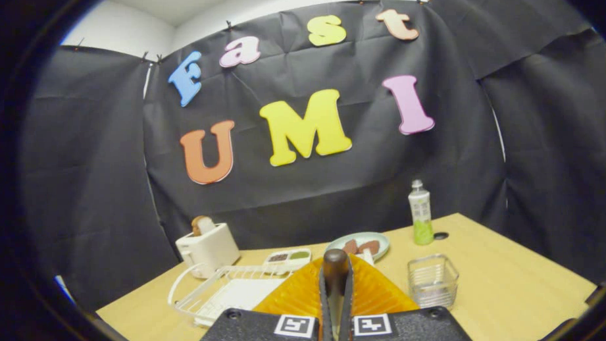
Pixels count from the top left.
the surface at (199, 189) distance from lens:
0.962 meters.
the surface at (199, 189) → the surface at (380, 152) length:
0.873 meters.
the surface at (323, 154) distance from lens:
0.895 meters.
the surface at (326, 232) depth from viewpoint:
0.881 meters.
